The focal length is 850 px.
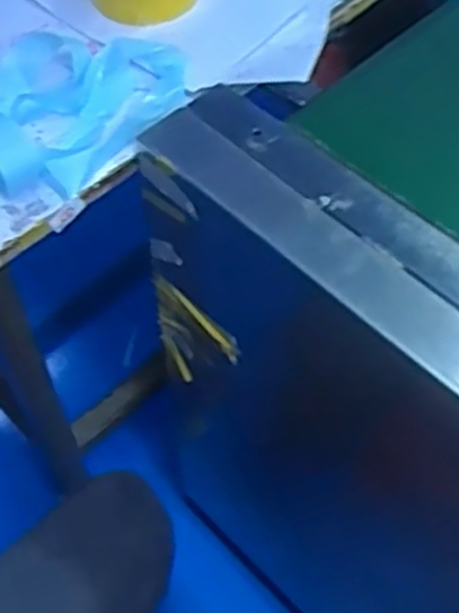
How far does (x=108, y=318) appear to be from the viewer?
5.248ft

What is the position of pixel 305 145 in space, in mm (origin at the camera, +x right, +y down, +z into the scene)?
(55, -119, 626)

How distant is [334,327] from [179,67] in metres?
0.466

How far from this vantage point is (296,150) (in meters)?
0.625

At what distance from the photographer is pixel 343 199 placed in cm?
60.2

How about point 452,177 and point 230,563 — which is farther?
point 230,563

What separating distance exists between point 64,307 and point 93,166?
981 millimetres

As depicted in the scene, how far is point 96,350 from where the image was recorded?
5.311ft

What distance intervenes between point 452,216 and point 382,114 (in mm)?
130

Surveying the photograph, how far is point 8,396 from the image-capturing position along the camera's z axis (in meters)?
1.242

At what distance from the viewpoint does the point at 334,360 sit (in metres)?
1.098

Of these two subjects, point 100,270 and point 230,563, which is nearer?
point 230,563

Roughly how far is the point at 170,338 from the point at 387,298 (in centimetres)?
33.4

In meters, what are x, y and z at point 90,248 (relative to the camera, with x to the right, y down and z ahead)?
(-0.252, -0.105, 1.533)

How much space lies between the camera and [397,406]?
3.663 ft

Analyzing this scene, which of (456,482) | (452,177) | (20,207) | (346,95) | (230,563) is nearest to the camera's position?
(20,207)

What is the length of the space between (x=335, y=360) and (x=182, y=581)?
438mm

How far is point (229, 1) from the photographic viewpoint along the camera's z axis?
796 millimetres

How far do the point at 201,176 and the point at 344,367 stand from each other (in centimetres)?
54.2

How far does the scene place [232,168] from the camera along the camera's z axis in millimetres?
621

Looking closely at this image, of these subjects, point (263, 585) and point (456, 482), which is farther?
point (263, 585)

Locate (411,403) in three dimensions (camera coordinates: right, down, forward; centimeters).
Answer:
(23.4, 12.5, 110.8)

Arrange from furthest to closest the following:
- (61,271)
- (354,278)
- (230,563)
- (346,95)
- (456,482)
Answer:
(61,271) → (230,563) → (456,482) → (346,95) → (354,278)
